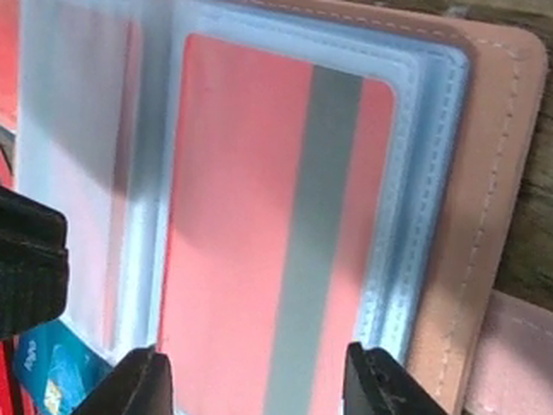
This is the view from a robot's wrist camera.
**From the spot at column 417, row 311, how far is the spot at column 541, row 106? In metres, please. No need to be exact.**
0.04 metres or so.

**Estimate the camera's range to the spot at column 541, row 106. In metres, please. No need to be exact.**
0.10 metres from the camera.

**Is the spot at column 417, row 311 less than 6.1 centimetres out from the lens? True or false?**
False.

